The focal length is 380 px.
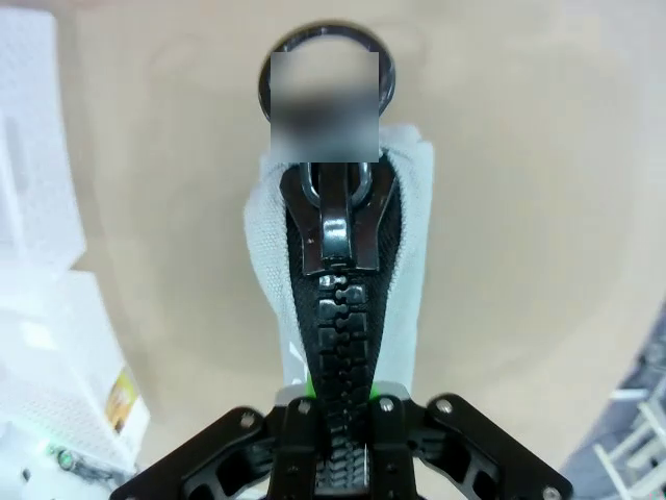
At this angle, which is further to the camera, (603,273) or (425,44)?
(603,273)

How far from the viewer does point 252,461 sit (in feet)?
0.30

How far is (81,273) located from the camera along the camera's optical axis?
0.874ft

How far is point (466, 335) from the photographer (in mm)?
269

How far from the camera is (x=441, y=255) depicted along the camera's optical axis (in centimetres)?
23.9

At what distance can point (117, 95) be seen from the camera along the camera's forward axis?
0.20m

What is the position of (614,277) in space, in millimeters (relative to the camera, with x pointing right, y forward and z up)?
(211, 234, -16)

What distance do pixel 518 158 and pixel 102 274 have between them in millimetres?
320

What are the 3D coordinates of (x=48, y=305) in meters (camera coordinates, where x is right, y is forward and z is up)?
(-0.203, 0.209, -0.034)

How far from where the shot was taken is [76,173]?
0.756 feet

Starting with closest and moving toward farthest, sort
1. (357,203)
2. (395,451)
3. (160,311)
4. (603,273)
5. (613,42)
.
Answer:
(395,451) < (357,203) < (613,42) < (603,273) < (160,311)

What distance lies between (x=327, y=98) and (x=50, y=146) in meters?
0.22

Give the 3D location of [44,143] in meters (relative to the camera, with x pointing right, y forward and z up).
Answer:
(-0.201, 0.195, 0.078)

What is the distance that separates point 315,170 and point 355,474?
3.72 inches

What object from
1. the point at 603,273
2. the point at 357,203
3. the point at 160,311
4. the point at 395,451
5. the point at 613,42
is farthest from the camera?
the point at 160,311

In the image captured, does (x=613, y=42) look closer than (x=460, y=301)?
Yes

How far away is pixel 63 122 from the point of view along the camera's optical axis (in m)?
0.21

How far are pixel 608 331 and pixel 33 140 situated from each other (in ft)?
1.50

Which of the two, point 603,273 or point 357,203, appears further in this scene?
point 603,273

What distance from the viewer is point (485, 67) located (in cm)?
18.0

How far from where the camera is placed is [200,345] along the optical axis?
0.979 feet

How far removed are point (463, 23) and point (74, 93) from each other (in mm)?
255

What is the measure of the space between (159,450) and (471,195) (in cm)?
45.9
